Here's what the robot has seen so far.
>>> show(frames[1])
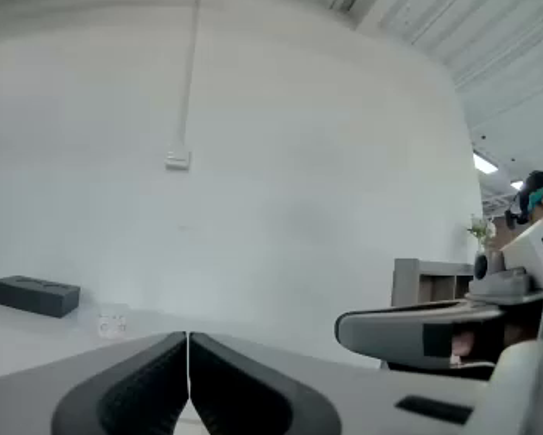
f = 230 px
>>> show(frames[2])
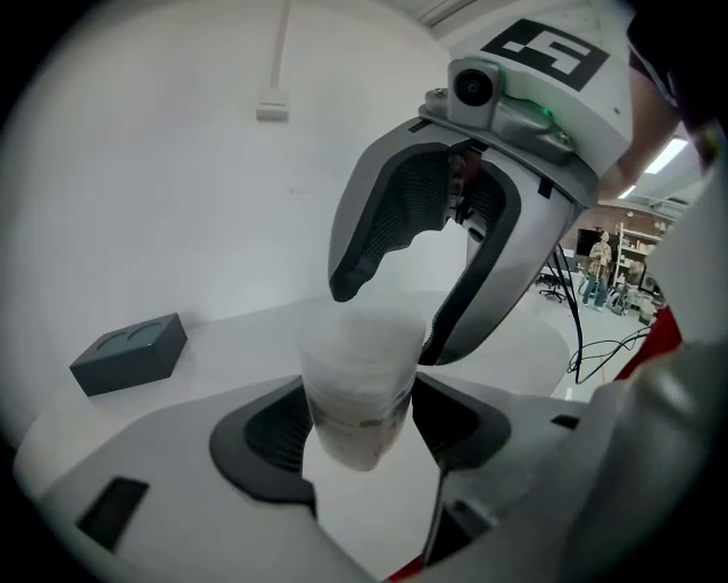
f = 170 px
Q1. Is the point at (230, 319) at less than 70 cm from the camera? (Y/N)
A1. Y.

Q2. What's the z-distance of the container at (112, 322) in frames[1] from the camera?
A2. Approximately 42.7 cm.

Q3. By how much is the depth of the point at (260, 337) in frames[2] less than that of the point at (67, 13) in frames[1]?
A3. 39.8 cm.

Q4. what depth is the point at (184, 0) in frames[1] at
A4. Approximately 98.2 cm.

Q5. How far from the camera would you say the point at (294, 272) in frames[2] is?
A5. Approximately 47.9 cm.

